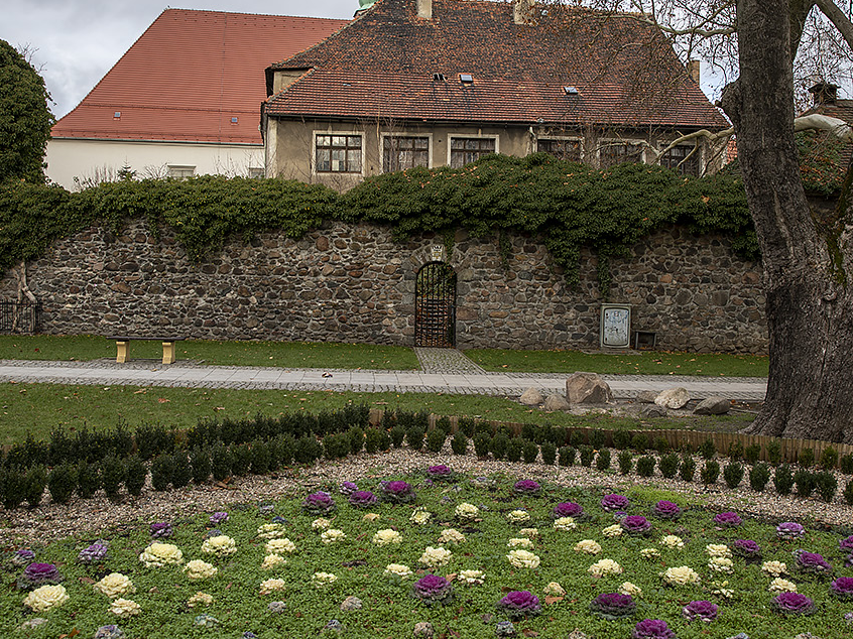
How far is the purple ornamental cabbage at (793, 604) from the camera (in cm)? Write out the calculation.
Opposite edges: (770, 604), (814, 604)
Real size ≈ 20.2 cm
Apparent size = 814 - 770 = 44 px
Focal length ≈ 780 px
Depth = focal length * real size / apparent size = 780 * 20.2 / 44 = 358.1 cm
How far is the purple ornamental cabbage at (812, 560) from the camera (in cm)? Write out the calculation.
Opposite edges: (794, 559), (831, 566)
Real size ≈ 19.7 cm
Apparent size = sqrt((831 - 794)^2 + (566 - 559)^2) = 38 px
Depth = focal length * real size / apparent size = 780 * 19.7 / 38 = 404.4 cm
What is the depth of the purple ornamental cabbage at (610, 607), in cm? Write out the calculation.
Opposite edges: (589, 609), (635, 602)
Real size ≈ 20.9 cm
Apparent size = sqrt((635 - 589)^2 + (609 - 602)^2) = 47 px
Depth = focal length * real size / apparent size = 780 * 20.9 / 47 = 346.9 cm
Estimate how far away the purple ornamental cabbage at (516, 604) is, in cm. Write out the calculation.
Opposite edges: (497, 607), (539, 599)
Real size ≈ 19.2 cm
Apparent size = sqrt((539 - 497)^2 + (607 - 599)^2) = 43 px
Depth = focal length * real size / apparent size = 780 * 19.2 / 43 = 348.3 cm
